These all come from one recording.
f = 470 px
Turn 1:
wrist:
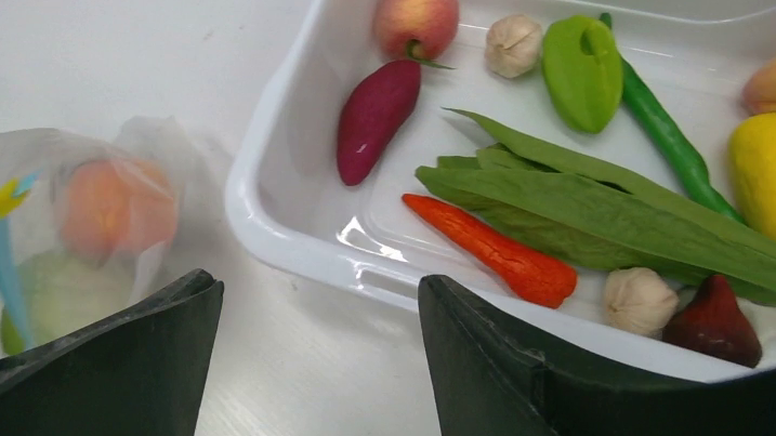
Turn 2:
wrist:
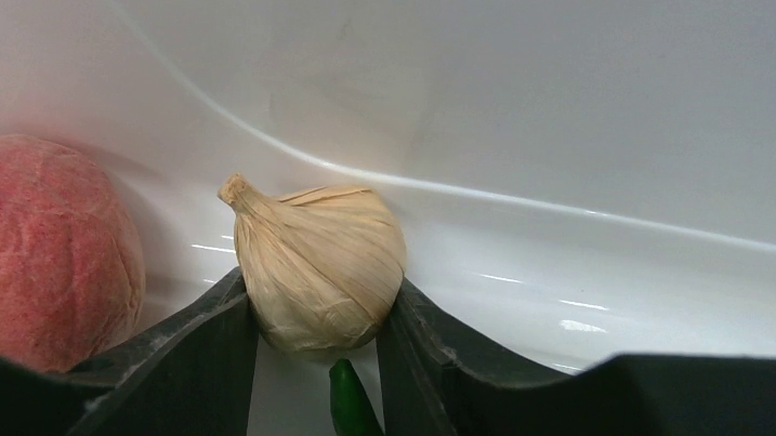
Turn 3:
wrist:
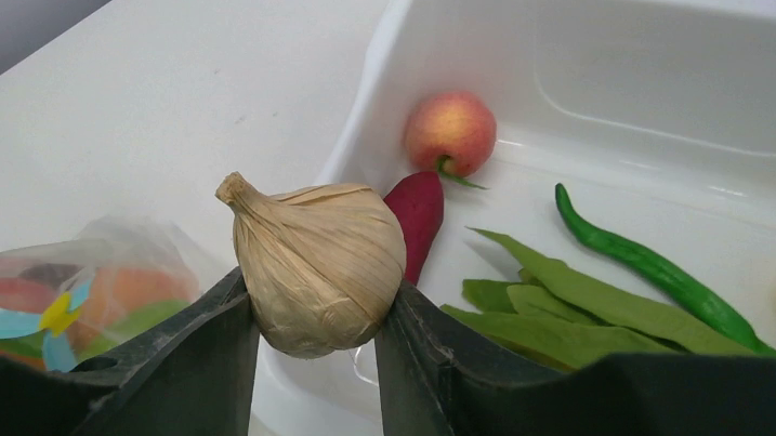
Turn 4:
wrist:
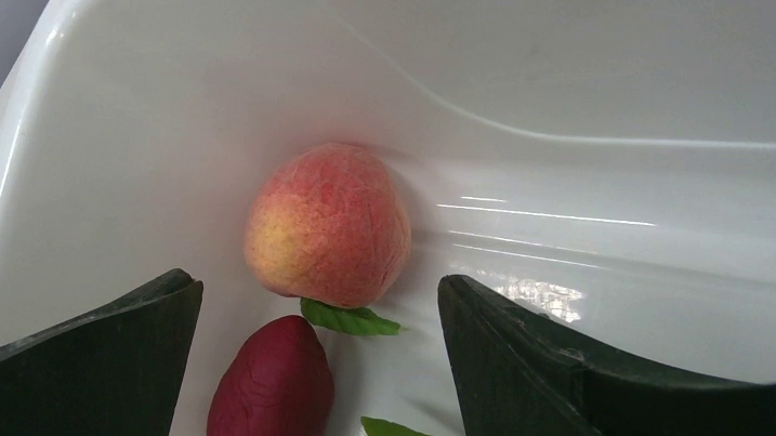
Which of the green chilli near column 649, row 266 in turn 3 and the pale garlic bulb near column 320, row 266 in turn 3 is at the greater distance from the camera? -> The green chilli.
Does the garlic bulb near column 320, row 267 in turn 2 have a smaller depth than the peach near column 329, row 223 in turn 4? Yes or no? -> Yes.
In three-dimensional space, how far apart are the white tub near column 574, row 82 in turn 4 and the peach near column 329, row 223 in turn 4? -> 9.0 cm.
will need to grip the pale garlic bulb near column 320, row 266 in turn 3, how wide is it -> 4.2 cm.
